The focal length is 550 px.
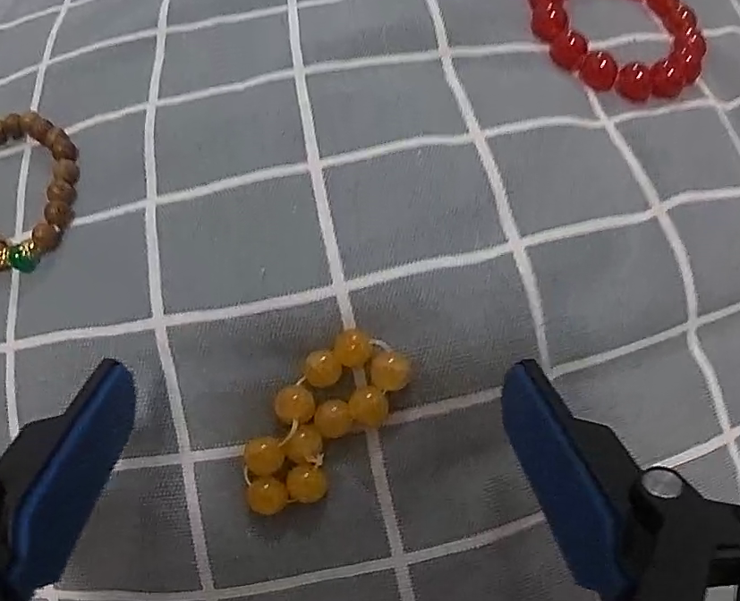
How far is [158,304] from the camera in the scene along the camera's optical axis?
5.65 inches

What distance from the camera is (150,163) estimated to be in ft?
0.512

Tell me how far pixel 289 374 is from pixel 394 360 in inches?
1.07

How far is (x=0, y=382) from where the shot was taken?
13.5 cm

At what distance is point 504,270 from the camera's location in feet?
0.482

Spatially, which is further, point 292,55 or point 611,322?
point 292,55

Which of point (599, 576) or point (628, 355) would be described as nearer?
point (599, 576)

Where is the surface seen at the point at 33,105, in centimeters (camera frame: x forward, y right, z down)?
(16.6, -12.4, -6.9)

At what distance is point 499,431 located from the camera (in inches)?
5.43

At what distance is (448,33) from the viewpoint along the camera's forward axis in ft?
0.568

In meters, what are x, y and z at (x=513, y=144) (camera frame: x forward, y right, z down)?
(0.158, 0.044, -0.046)

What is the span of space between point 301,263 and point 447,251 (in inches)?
1.56

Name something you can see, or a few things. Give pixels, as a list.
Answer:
- red bead bracelet [619, 29]
- bunched yellow bead bracelet [324, 422]

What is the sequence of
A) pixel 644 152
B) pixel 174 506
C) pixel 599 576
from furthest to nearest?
pixel 644 152, pixel 174 506, pixel 599 576

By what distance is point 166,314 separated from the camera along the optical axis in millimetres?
143

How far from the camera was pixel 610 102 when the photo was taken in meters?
0.166

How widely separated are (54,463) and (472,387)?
0.329ft

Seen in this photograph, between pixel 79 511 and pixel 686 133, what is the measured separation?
200 mm
